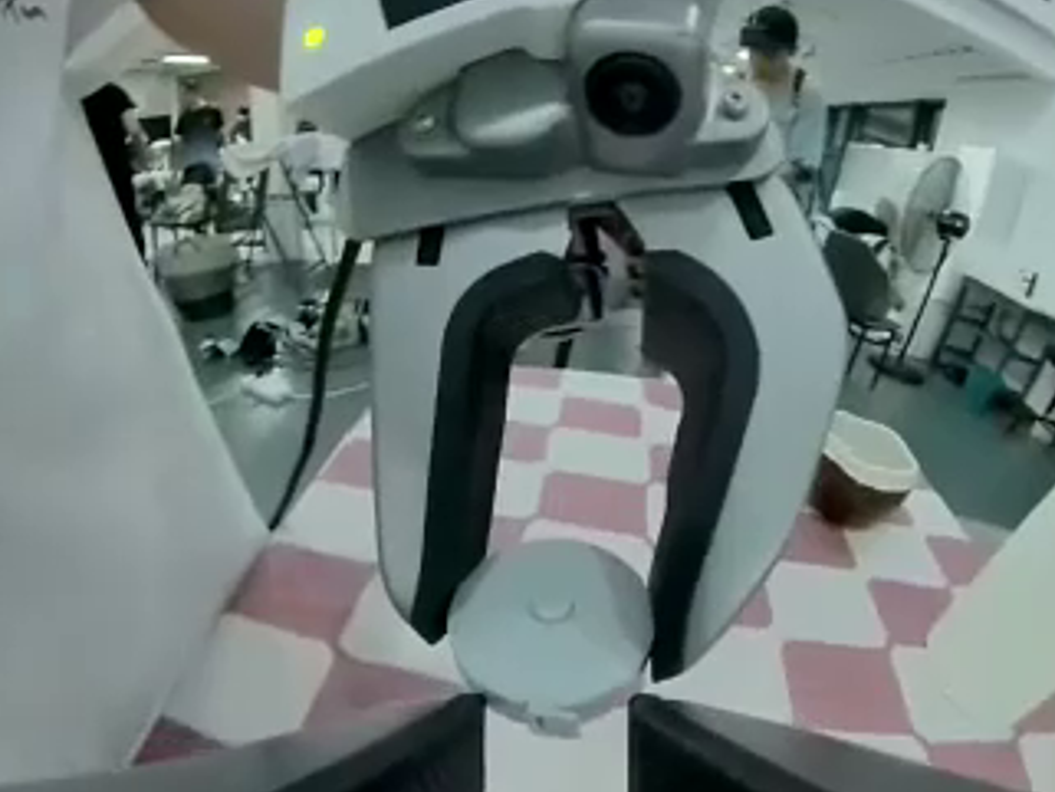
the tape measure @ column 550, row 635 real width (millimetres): 49
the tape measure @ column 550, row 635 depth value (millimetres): 121
